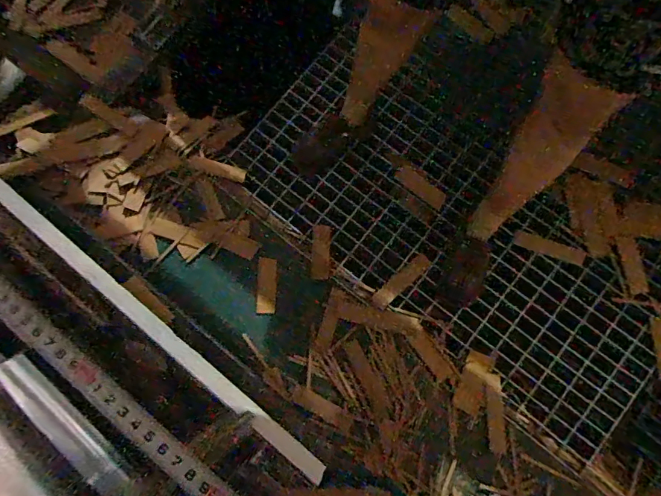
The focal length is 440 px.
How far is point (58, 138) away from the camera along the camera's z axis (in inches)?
40.39

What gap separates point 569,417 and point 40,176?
4.235ft

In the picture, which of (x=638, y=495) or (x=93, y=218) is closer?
(x=638, y=495)

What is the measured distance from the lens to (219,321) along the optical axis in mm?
982

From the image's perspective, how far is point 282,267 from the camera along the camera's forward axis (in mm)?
1044

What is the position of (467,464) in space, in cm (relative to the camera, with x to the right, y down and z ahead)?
(28.9, 45.8, 92.9)

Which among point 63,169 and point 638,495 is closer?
point 638,495

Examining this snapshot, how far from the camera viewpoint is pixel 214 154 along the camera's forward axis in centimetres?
112.4

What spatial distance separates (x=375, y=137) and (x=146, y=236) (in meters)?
0.61

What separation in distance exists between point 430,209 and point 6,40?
1.07 m

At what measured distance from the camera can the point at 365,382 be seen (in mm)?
979

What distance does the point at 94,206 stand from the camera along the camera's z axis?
3.482 feet

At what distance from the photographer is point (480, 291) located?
3.298ft

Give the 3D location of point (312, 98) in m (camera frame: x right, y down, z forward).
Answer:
(-0.047, -0.378, 1.114)

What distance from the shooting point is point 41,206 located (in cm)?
97.6

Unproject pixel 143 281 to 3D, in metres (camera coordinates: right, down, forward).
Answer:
(-0.442, 0.079, 1.025)

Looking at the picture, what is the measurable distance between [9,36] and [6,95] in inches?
5.69

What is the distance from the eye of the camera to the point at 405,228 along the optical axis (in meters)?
1.05

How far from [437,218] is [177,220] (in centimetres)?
63.3

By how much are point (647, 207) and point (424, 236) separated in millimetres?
460
